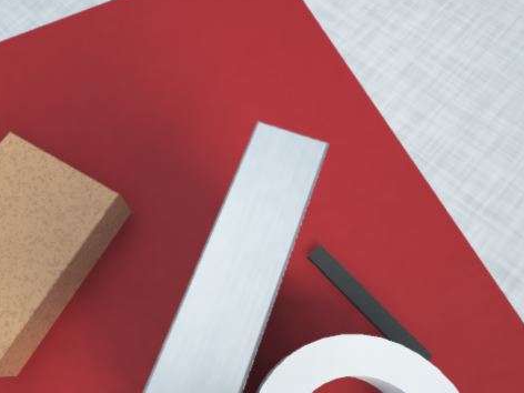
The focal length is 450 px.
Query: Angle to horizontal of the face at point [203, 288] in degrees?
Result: About 0 deg
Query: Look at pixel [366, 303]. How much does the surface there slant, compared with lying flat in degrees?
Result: About 0 deg
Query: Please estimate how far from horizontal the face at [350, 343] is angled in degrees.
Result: About 0 deg
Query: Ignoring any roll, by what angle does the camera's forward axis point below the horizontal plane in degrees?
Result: About 69 deg
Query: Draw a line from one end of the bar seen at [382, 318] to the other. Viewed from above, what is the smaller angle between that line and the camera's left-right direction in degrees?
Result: About 47 deg
